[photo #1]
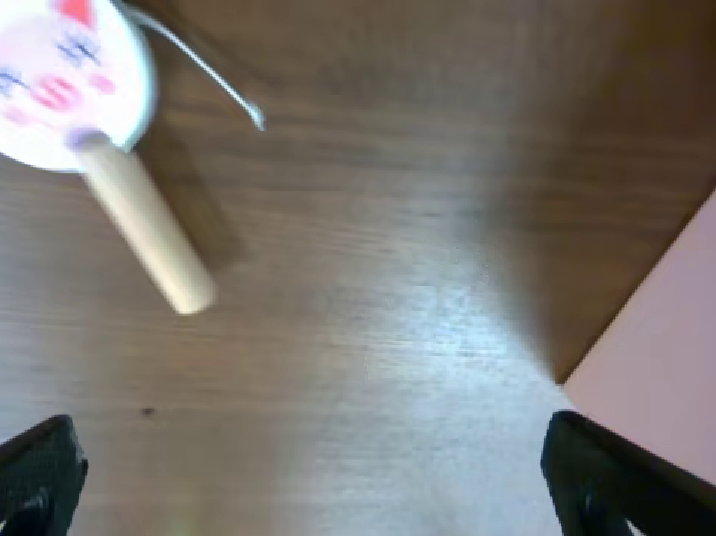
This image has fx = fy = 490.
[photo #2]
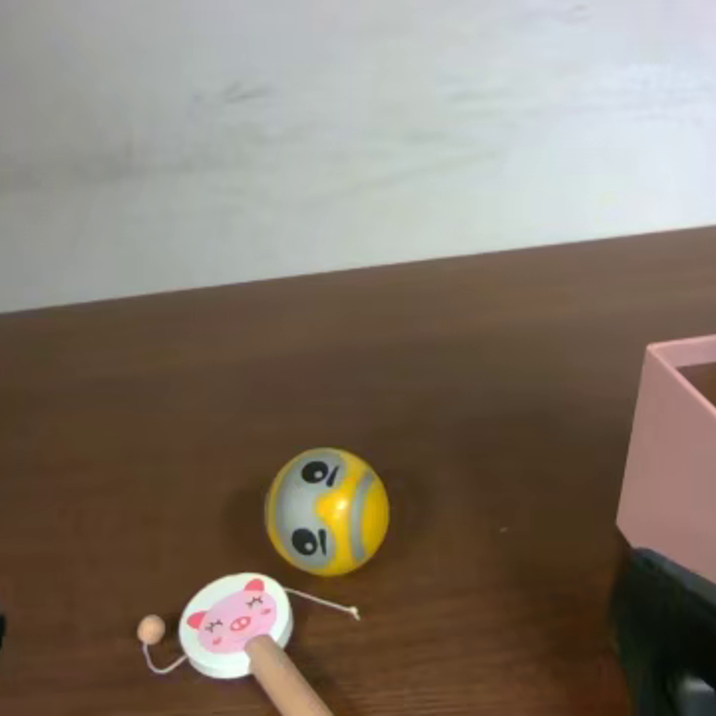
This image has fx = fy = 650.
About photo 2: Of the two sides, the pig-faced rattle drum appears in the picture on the left.
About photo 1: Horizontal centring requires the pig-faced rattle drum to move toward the right.
